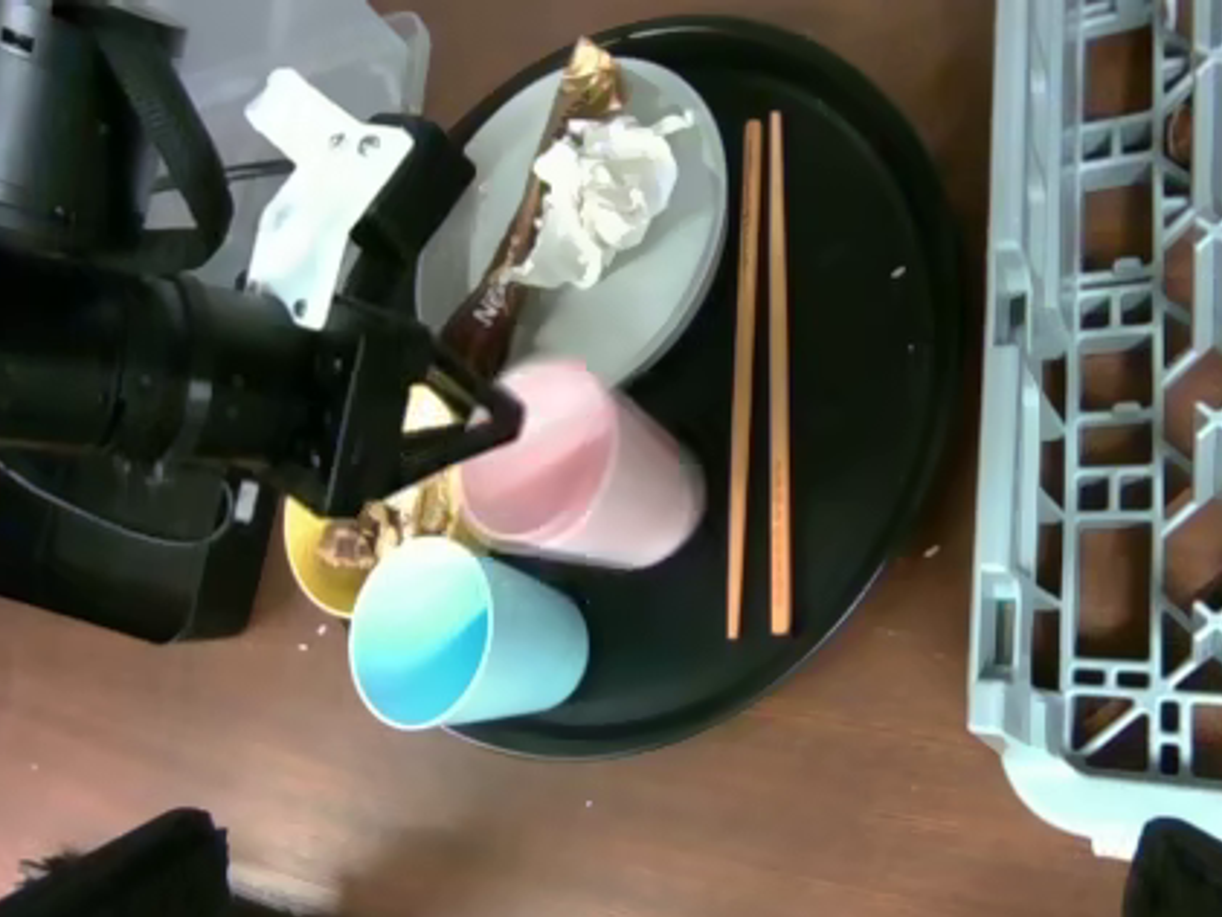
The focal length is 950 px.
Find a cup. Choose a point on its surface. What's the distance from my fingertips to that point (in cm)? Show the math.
Where the fingertips would meet: pixel (668, 865), depth ≈ 9.5 cm
Cup: pixel (462, 607), depth ≈ 41.4 cm
Forward = object depth - fingertip depth = 41.4 - 9.5 = 31.9 cm
Right of the fingertips ≈ -9.1 cm
Down from the fingertips ≈ 0.4 cm
Straight-line distance = sqrt(forward^2 + right^2 + down^2) = sqrt(31.9^2 + (-9.1)^2 + 0.4^2) = 33.2 cm
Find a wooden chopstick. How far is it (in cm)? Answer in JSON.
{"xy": [753, 129], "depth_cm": 44.0}
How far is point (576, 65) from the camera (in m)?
0.467
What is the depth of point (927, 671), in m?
0.362
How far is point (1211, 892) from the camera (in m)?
0.080
